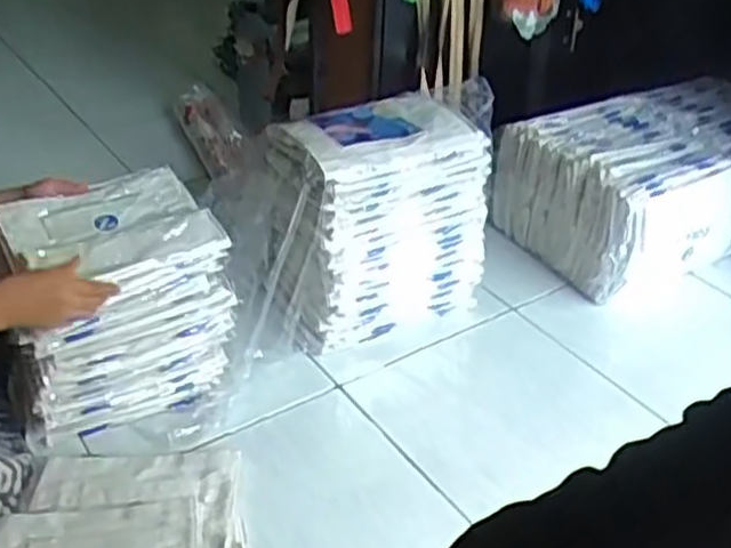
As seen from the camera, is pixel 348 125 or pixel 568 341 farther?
pixel 568 341

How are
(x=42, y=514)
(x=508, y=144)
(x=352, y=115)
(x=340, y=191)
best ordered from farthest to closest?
1. (x=508, y=144)
2. (x=352, y=115)
3. (x=340, y=191)
4. (x=42, y=514)

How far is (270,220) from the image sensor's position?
1388 millimetres

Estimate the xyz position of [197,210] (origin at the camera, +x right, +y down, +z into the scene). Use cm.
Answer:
(-26.9, -10.1, 137.2)

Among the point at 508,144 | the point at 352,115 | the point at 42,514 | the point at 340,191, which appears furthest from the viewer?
the point at 508,144

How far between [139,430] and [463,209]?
0.633 meters

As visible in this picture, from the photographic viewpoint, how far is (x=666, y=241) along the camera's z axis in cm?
152.1

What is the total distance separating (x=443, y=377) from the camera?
1510 millimetres

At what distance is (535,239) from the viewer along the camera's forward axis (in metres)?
1.683

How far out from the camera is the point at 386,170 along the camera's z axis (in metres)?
1.322

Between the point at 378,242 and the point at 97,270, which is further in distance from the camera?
the point at 378,242

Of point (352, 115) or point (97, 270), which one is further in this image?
point (352, 115)

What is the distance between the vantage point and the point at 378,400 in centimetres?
145.4

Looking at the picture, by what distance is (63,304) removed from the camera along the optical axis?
1.167 meters

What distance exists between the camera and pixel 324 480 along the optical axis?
4.331 feet

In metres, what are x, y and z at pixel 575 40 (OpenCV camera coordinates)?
(0.427, -0.476, 1.728)

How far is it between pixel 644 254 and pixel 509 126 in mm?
349

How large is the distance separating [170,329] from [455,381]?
0.506 m

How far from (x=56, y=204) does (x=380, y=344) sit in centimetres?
58.1

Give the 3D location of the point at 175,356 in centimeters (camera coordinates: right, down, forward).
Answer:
(-29.8, 13.0, 135.0)

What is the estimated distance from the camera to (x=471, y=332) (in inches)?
61.10

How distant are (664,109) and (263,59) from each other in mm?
853

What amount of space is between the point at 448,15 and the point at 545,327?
23.60 inches
